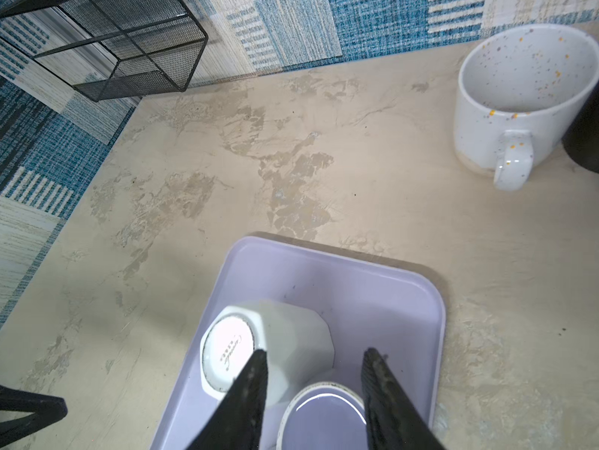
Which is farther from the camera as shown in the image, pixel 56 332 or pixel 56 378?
pixel 56 332

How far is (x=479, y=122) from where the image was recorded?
0.199m

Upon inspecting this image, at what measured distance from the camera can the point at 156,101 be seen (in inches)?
26.85

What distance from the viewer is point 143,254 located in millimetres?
454

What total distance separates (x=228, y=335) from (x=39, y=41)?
2.689ft

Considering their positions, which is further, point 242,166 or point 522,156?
point 242,166

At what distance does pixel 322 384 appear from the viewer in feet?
0.566

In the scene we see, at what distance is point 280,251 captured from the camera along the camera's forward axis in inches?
13.00

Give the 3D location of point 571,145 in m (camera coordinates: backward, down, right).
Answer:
(-0.225, -0.071, 0.260)

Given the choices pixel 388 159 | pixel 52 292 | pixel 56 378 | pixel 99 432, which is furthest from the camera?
pixel 52 292

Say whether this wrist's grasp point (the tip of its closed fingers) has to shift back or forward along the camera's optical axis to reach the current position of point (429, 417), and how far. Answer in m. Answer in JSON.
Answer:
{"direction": "forward", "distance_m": 0.107}

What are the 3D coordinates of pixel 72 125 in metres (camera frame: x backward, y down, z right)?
(-0.668, -0.235, -0.566)

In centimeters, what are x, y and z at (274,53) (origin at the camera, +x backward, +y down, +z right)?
(-49.2, -31.3, -4.7)

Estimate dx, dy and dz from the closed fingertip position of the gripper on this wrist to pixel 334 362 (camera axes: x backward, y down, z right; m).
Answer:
(-0.158, 0.079, 0.031)

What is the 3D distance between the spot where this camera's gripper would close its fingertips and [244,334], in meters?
0.102

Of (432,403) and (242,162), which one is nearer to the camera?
(432,403)

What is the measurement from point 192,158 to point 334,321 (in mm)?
402

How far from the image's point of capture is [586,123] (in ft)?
0.667

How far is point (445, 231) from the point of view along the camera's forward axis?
0.835ft

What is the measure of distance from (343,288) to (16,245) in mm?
768

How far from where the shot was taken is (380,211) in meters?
0.295

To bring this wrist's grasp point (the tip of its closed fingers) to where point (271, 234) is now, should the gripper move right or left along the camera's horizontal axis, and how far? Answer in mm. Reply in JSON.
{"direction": "left", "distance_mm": 42}

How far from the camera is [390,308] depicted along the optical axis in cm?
24.7

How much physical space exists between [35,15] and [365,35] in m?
0.727

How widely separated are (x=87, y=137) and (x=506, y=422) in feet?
3.102

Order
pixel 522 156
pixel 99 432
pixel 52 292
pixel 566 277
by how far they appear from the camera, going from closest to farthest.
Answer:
pixel 522 156 → pixel 566 277 → pixel 99 432 → pixel 52 292

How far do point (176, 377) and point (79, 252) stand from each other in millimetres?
390
